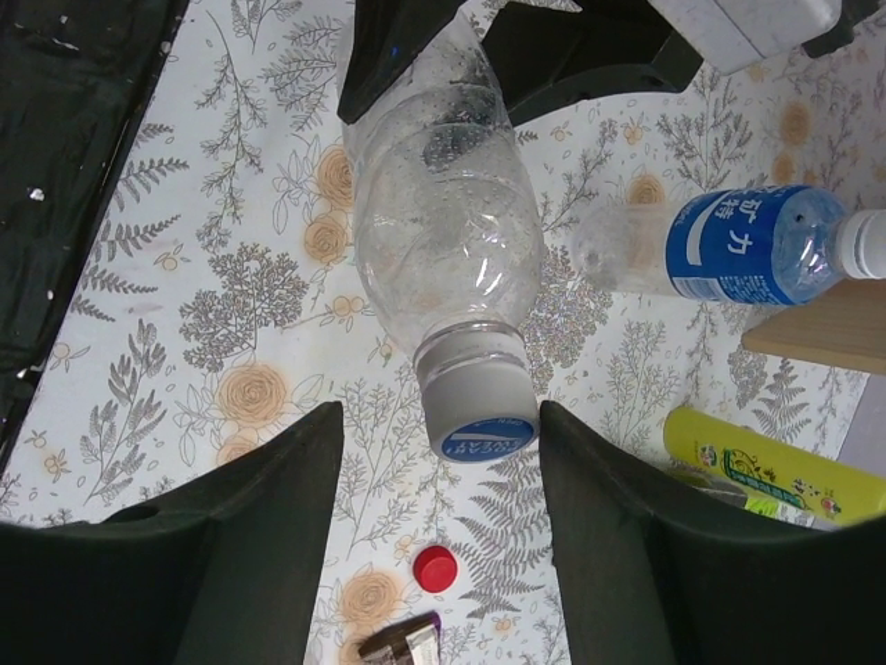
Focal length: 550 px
Question: gripper aperture needed for the red cap (cm)?
Answer: 3.1

Question: What's the distance to the red cap from the camera position (cm)?
Answer: 39.3

